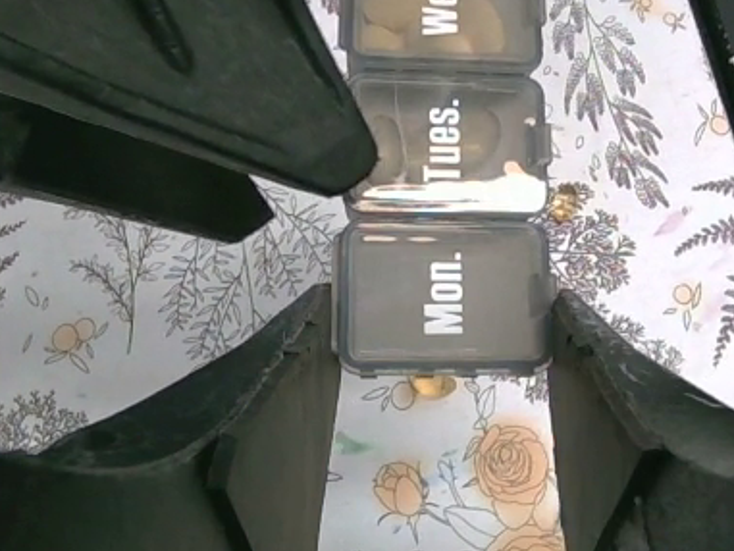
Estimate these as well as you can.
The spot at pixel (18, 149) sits 16 cm from the camera.
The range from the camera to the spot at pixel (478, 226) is 14 cm.
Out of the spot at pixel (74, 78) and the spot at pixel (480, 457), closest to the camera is the spot at pixel (74, 78).
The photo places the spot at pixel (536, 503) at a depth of 26 cm.
